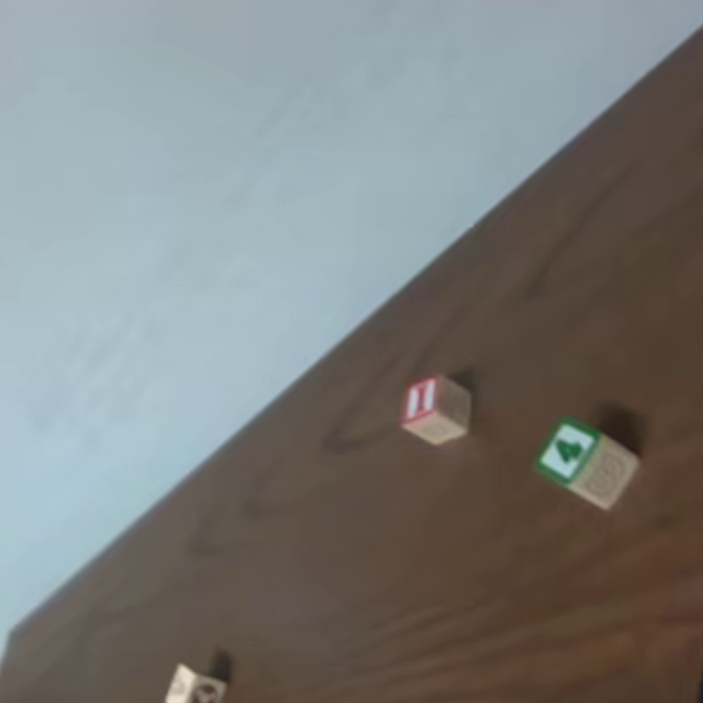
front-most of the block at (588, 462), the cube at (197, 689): block
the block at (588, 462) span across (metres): 0.028
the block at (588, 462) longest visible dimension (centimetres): 4.1
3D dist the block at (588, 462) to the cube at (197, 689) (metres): 0.342
